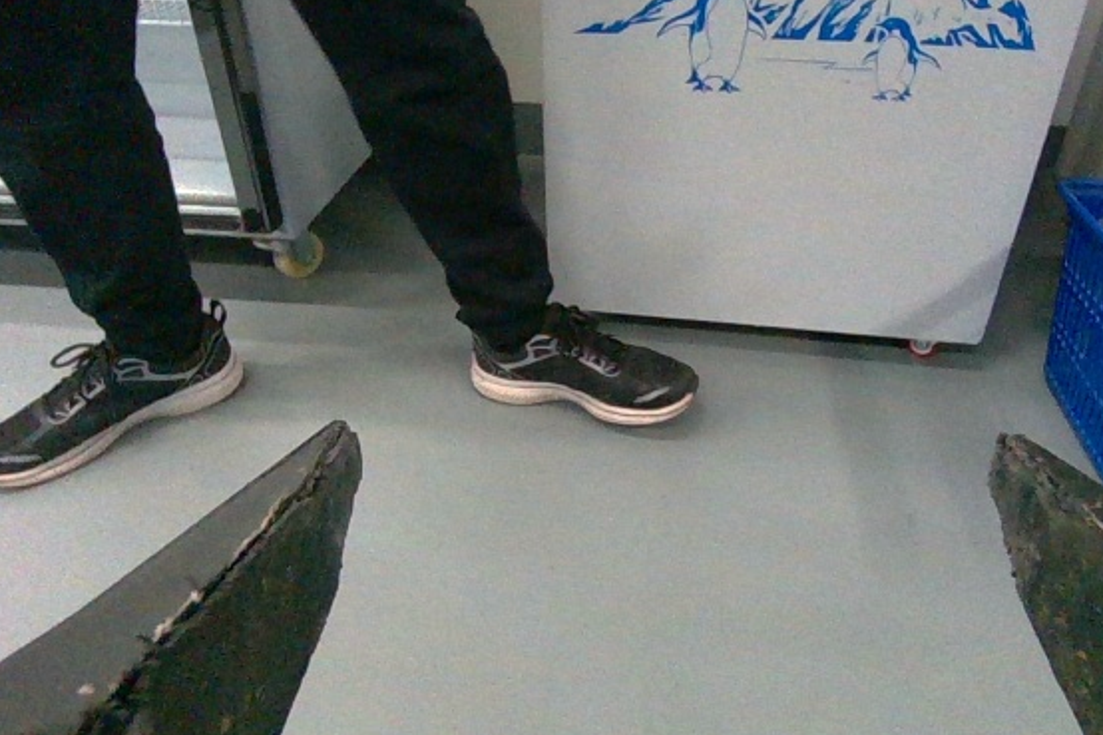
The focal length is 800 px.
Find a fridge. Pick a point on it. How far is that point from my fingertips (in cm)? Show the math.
Where the fingertips would meet: at (672, 457), depth ≈ 10.2 cm
Fridge: at (803, 62), depth ≈ 80.3 cm
Ahead = object depth - fingertip depth = 80.3 - 10.2 = 70.1 cm
Right of the fingertips ≈ 19.4 cm
Down from the fingertips ≈ -25.1 cm
Total distance = √(ahead² + right² + down²) = √(70.1² + 19.4² + (-25.1)²) = 76.9 cm
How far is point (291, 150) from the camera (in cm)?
101.9
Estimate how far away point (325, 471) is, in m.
0.089
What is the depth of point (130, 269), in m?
0.800
